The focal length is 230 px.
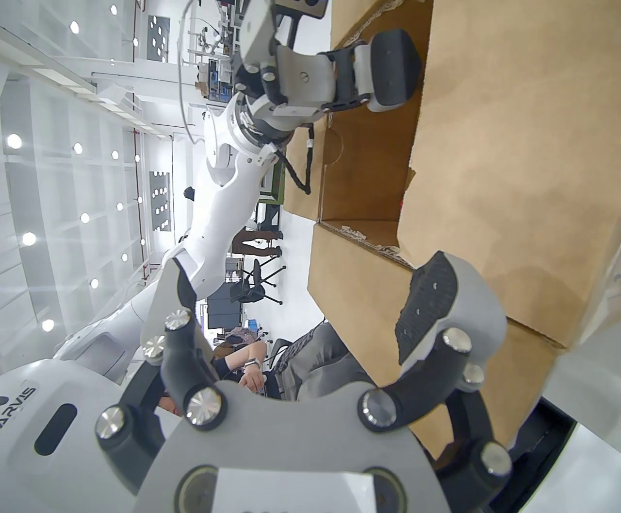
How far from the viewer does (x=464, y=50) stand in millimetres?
133

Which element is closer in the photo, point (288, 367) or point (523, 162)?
point (523, 162)

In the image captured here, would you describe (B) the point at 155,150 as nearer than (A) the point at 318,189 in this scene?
No

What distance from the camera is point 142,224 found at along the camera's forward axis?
608.3 cm

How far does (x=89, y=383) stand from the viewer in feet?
1.048

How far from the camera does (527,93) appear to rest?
10.4 centimetres

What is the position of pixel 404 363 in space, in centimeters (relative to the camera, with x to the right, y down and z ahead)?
(3.6, 4.1, 8.0)

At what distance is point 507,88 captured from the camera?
0.368ft

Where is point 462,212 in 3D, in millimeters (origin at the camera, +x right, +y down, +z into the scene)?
(102, -23, 143)

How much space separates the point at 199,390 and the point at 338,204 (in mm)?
358

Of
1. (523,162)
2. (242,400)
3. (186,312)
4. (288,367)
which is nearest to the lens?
(242,400)

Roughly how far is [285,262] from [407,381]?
3433 millimetres

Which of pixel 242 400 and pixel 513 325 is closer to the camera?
pixel 242 400

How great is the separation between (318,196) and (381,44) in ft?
0.739

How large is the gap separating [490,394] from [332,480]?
0.135m

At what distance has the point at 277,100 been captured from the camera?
17.1 centimetres

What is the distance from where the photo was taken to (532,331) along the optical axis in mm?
109

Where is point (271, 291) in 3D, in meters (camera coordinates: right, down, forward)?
(-0.545, 0.763, 4.083)

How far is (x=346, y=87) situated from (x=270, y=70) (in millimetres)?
74

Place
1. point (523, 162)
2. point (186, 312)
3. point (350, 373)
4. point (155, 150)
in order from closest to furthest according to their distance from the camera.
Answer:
point (186, 312), point (523, 162), point (350, 373), point (155, 150)

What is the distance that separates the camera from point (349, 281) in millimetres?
276

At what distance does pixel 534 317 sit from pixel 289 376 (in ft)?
3.616

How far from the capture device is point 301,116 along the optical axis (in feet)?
0.702
